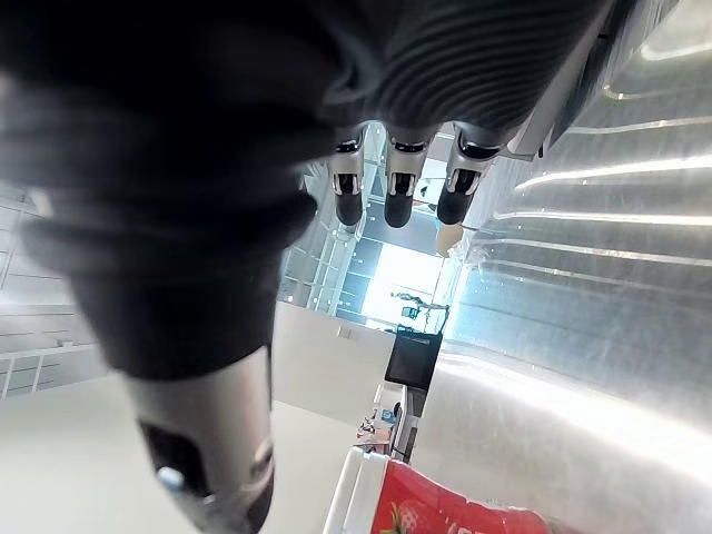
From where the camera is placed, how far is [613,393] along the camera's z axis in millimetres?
165

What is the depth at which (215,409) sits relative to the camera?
6.8 cm

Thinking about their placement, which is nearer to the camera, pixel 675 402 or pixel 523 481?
pixel 675 402

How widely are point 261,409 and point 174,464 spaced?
0.067ft

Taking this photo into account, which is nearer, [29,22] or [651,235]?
[29,22]

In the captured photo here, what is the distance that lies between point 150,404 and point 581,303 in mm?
238

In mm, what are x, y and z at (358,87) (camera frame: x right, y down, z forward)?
(2, -37, 64)

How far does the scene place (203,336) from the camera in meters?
0.060

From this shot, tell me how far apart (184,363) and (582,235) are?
26.6 cm

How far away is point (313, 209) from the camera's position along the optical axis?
6.4 centimetres

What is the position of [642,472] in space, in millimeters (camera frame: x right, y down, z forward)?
(122, 79, 136)

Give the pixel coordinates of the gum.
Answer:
[444, 514]

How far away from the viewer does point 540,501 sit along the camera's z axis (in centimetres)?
19.4

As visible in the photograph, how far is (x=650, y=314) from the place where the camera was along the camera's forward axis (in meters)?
0.158

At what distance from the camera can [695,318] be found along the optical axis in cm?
13.3

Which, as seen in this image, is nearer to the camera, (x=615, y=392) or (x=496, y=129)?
(x=496, y=129)

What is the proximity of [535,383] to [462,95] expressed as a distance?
0.722ft

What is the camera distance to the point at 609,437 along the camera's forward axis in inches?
6.28
